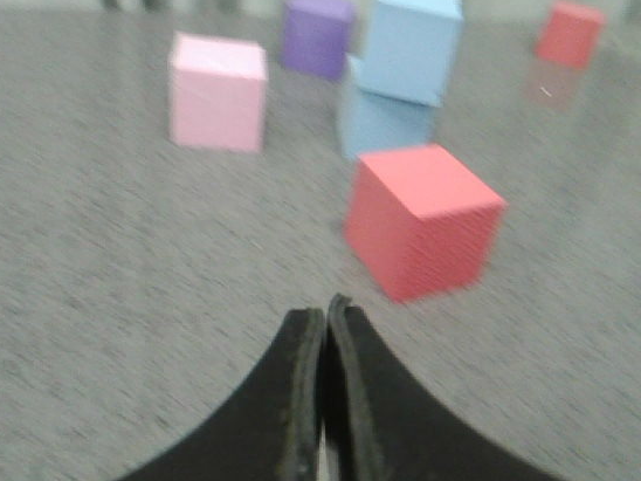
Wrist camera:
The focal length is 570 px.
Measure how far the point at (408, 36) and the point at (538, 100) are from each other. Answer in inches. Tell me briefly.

From the point at (408, 36) to the point at (538, 100) it is 11 inches.

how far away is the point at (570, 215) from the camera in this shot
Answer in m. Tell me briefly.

The distance between the lens and the point at (570, 215) is 0.43 meters.

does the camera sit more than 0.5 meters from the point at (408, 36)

no

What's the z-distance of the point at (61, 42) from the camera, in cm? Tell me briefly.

From where the picture was taken, the point at (61, 42) is about 53 centimeters away.

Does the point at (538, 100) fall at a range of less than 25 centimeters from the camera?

no

